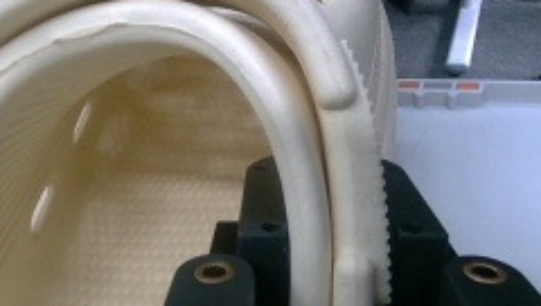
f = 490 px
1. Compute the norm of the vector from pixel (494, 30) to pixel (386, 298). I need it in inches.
68.6 inches.
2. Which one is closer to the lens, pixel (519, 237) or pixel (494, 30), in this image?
Pixel (519, 237).
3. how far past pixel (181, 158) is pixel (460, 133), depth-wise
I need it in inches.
2.4 inches.
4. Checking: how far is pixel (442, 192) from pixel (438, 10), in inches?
68.7 inches.
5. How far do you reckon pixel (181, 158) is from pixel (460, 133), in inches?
5.0 inches.
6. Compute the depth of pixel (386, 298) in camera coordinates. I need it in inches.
2.9 inches.
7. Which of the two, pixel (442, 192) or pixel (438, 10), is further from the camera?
Pixel (438, 10).
